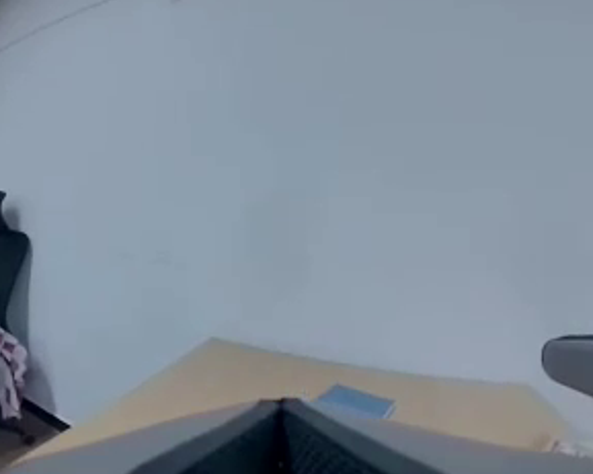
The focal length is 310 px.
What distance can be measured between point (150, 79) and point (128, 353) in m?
1.04

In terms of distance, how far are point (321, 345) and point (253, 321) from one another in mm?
217

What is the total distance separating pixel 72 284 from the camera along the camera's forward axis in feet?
3.51

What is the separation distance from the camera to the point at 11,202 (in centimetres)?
116.9

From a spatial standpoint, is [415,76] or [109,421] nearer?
[109,421]

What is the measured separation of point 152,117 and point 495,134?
3.638 feet

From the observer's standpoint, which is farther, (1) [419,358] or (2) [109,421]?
(1) [419,358]

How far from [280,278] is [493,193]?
65.2cm

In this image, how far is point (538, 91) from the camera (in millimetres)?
762

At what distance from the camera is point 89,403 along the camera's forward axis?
3.433 feet

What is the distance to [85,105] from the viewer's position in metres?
1.08

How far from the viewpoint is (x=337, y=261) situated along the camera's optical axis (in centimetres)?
86.6

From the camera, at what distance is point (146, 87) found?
101.7cm

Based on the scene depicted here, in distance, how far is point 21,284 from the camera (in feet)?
3.71

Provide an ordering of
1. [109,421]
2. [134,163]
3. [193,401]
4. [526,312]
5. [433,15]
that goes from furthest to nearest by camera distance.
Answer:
[134,163]
[433,15]
[526,312]
[193,401]
[109,421]

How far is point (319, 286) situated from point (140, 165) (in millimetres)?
751

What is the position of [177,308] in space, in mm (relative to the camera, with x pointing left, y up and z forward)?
(397, -240, 965)

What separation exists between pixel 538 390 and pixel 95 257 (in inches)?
61.43

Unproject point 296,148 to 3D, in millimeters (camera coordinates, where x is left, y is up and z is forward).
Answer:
(-2, 264, 902)

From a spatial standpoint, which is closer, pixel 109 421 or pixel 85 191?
pixel 109 421

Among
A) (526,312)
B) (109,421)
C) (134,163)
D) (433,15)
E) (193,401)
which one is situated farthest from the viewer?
(134,163)

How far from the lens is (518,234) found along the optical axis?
0.76m

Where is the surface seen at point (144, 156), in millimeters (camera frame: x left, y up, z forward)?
(536, 292, 1008)
